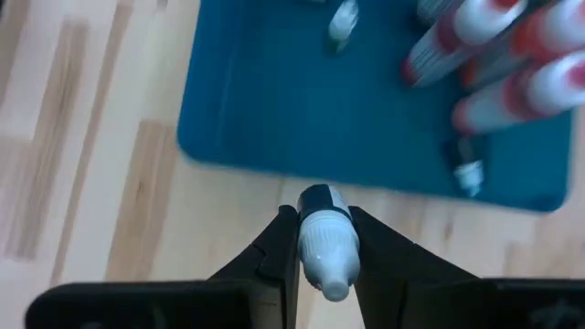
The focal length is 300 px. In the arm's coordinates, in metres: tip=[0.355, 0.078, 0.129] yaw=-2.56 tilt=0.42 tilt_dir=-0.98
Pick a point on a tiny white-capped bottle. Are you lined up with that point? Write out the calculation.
Tiny white-capped bottle: at (327, 236)
Spot straight below the gripper: (321, 216)
Offset right in the image ≈ -0.001 m
Offset up in the image ≈ -0.003 m
Image right, in the arm's axes = (cos(yaw), sin(yaw)) = (cos(-2.56), sin(-2.56)) = (-0.836, -0.549)
Image up, in the arm's axes = (-sin(yaw), cos(yaw)) = (0.549, -0.836)
Move = offset right · image right + offset up · image up = -0.001 · (-0.836, -0.549) + (-0.003) · (0.549, -0.836) = (-0.001, 0.003) m
Target = tip + move = (0.355, 0.078) + (-0.001, 0.003) = (0.354, 0.081) m
Length of the move = √((-0.001)² + 0.003²) = 0.003 m
Lined up (within 0.02 m)? 0.003 < 0.02, so yes
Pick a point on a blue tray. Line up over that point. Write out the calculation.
Blue tray: at (293, 112)
Spot straight below the gripper: (321, 216)
Offset right in the image ≈ -0.011 m
Offset up in the image ≈ 0.073 m
Image right, in the arm's axes = (cos(yaw), sin(yaw)) = (cos(-2.56), sin(-2.56)) = (-0.836, -0.549)
Image up, in the arm's axes = (-sin(yaw), cos(yaw)) = (0.549, -0.836)
Move = offset right · image right + offset up · image up = -0.011 · (-0.836, -0.549) + 0.073 · (0.549, -0.836) = (0.049, -0.055) m
Target = tip + move = (0.355, 0.078) + (0.049, -0.055) = (0.404, 0.023) m
Length of the move = √(0.049² + (-0.055)²) = 0.074 m
Lined up before moving (within 0.02 m)? 0.074 ≥ 0.02, so no
